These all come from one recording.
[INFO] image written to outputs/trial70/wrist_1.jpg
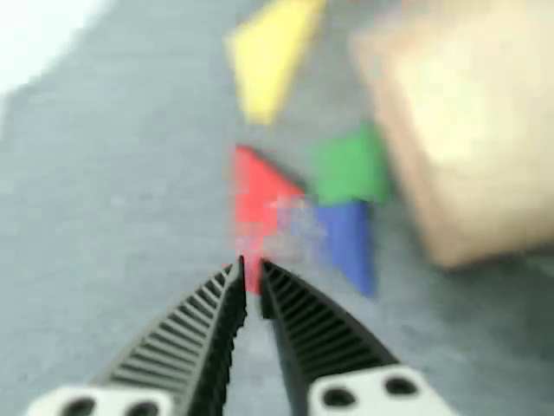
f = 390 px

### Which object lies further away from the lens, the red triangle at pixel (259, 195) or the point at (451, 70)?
The red triangle at pixel (259, 195)

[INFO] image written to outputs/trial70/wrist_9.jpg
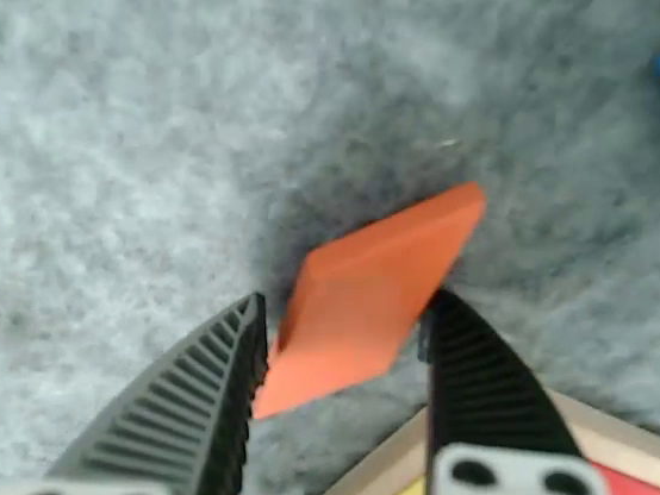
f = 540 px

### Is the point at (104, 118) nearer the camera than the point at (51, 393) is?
Yes

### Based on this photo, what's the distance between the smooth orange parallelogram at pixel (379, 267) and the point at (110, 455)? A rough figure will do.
2 in

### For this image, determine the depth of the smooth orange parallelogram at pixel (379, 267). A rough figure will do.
4 in

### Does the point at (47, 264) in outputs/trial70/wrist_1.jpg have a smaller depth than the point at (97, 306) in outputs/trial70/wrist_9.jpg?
No

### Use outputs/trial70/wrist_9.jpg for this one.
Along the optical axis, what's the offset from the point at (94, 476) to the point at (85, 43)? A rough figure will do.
1 in

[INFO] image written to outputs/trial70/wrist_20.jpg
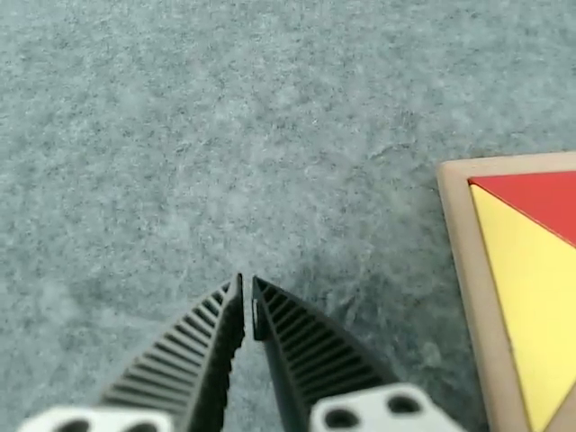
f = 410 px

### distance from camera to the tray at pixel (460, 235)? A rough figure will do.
7 in

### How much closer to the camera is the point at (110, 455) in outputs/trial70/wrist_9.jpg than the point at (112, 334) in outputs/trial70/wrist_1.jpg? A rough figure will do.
8 in

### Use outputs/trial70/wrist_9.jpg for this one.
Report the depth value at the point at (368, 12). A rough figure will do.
4 in

